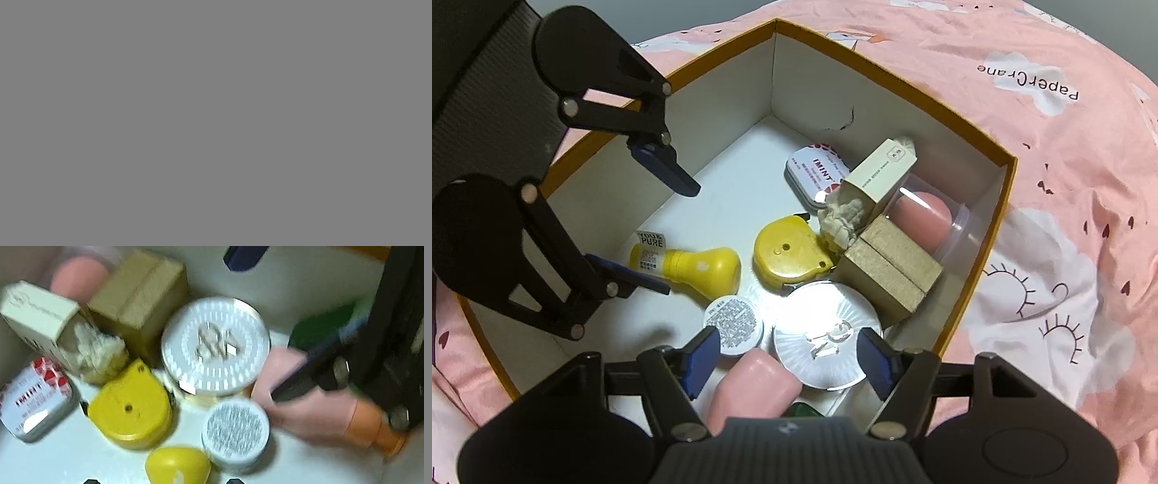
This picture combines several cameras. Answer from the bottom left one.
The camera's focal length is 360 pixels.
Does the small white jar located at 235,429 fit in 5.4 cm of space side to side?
Yes.

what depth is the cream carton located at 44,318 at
~20.8 cm.

